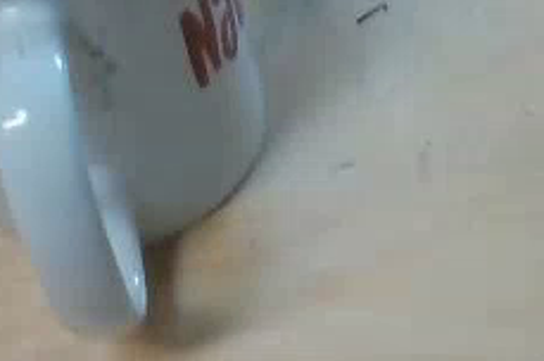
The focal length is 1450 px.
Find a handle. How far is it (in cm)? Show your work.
Position in the image: (72, 212)
Opposite edges: (4, 189), (93, 156)
Span in the image = √((93 − 4)² + (189 − 156)²) = 95 px
Physical span ≈ 1.8 cm
Distance = focal length × physical span ÷ span in the image = 1450 × 1.8 ÷ 95 = 27.5 cm
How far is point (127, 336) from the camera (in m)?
0.34
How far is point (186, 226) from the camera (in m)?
0.36
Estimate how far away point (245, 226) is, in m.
0.36
